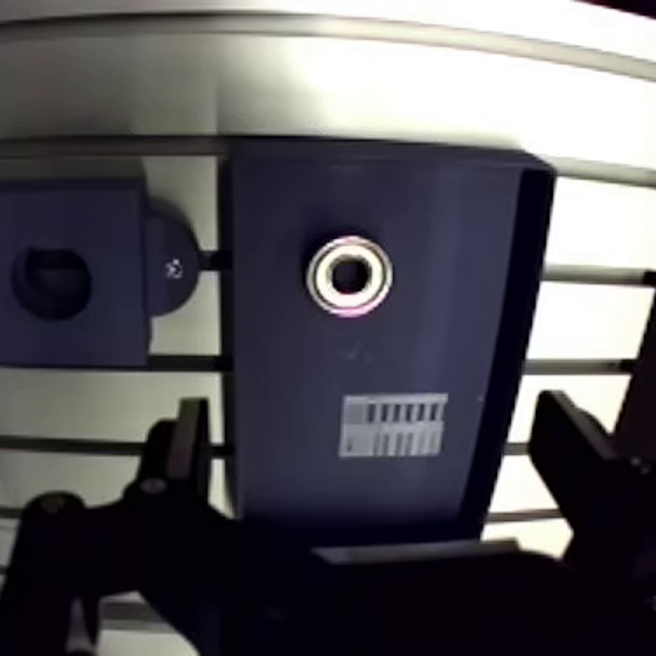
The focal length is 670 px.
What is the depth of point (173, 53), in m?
0.243
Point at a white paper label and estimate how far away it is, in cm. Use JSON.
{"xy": [393, 426], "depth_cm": 31.5}
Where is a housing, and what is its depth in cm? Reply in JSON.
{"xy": [107, 323], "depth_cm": 26.8}
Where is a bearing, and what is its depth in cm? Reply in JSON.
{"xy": [353, 273], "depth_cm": 27.7}
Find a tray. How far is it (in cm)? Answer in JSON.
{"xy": [288, 402], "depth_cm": 30.8}
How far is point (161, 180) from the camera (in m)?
0.267
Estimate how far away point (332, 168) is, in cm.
26.0
